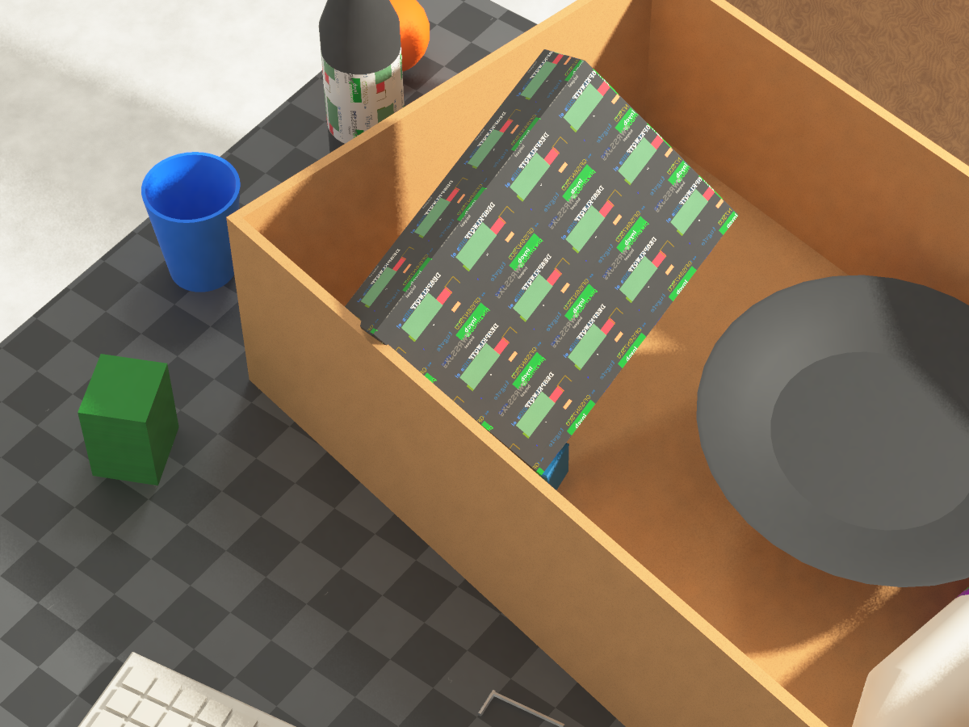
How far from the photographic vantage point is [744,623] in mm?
1509

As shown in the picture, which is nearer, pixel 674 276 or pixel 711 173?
pixel 674 276

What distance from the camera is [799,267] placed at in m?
1.71

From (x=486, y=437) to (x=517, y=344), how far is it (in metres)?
0.11

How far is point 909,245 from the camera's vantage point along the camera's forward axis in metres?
1.63

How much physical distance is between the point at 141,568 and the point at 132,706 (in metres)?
0.12

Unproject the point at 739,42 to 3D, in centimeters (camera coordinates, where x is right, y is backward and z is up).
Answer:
(18.5, -165.6, 23.3)

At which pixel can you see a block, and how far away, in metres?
[128,419], 1.539 metres

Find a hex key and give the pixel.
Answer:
[518,705]

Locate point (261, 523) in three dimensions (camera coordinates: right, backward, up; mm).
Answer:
(-153, -1570, -110)

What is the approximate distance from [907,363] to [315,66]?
1582mm

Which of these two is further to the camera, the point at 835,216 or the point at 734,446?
the point at 835,216

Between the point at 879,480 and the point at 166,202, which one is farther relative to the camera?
the point at 166,202

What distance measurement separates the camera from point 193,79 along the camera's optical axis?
9.805 feet

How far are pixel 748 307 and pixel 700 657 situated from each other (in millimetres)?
425

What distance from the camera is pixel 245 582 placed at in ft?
5.05

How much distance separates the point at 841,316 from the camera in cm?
156.5

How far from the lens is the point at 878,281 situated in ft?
5.16

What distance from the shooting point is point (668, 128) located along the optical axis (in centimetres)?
178.8
